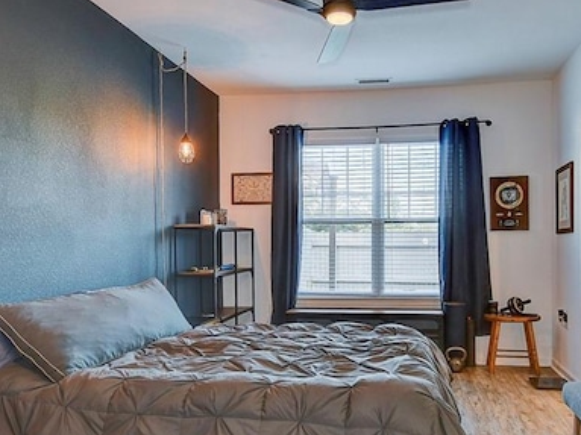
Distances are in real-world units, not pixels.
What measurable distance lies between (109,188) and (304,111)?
7.71 feet

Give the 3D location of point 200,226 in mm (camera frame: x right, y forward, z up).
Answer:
(-753, 4357, -86)

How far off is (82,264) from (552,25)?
11.9 ft

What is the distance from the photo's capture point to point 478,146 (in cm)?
458

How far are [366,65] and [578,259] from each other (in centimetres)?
246

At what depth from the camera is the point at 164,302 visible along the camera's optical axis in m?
3.31

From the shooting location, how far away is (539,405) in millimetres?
3308

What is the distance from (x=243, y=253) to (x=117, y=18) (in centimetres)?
253

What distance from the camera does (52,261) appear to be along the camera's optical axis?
3.02 metres

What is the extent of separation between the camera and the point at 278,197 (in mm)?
5063

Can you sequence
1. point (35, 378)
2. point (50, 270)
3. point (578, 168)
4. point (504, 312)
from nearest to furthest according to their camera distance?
point (35, 378)
point (50, 270)
point (578, 168)
point (504, 312)

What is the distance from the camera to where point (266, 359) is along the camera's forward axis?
8.05ft

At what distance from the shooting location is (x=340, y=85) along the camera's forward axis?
16.1 ft

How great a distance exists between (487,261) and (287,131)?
95.9 inches

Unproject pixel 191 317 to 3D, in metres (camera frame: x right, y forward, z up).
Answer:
(-0.89, 4.64, -0.94)

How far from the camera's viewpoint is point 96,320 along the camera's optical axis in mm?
2656

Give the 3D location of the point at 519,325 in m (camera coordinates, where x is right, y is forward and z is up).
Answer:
(2.29, 4.49, -1.07)

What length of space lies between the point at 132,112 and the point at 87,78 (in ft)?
1.64

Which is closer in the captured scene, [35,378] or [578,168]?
[35,378]

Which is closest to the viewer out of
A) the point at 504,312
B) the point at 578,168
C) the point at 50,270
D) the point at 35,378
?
the point at 35,378

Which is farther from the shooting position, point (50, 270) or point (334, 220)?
point (334, 220)

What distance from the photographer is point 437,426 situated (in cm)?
172

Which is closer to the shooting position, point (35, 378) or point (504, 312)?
point (35, 378)
